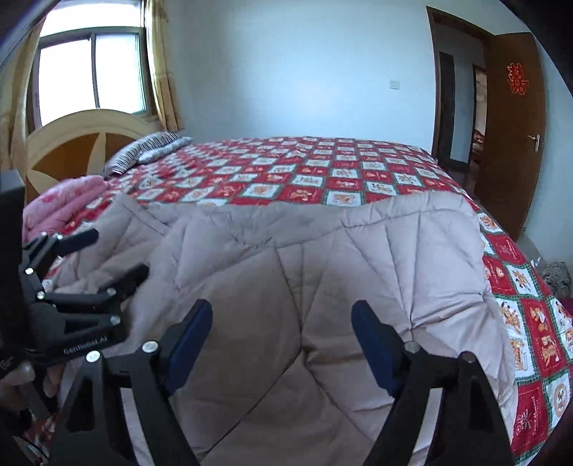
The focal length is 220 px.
Point x=132, y=176 or point x=274, y=112: which one is farther away from the camera? Answer: Point x=274, y=112
Find the depth of point x=147, y=180. I need it in meters. Answer: 0.70 m
What depth does the camera see point x=301, y=90 at? I need it in meters. Answer: 1.66 m
Which is more close to camera, point x=250, y=93 or point x=309, y=153? Answer: Point x=309, y=153
